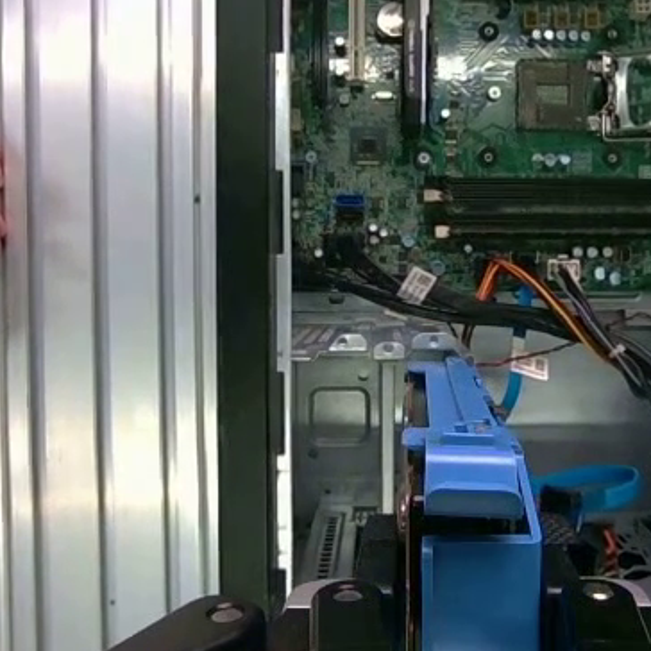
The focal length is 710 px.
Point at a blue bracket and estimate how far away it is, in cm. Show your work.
Pixel: (480, 573)
Endpoints: (424, 528), (536, 519)
Span in the image = sqrt((536 - 424)^2 + (528 - 519)^2) = 112 px
True span: about 2.1 cm
Distance from the camera = focal length * true span / span in the image = 710 * 2.1 / 112 = 13.3 cm
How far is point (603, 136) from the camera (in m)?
0.426
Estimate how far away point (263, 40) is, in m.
0.262
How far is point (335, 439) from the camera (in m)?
0.434
